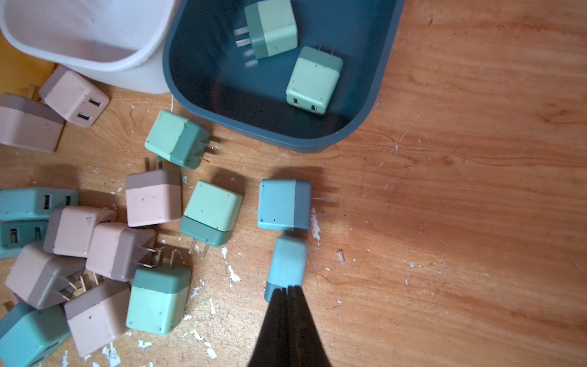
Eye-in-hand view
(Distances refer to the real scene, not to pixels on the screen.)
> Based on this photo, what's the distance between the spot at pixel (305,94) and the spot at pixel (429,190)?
14.2 centimeters.
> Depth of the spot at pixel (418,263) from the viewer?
19.4 centimeters.
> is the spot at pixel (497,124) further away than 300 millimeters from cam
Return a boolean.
False
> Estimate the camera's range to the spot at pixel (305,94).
18.7 centimeters.
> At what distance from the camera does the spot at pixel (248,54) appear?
22.2 centimeters.
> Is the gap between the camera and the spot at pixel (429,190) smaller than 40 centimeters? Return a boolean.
True
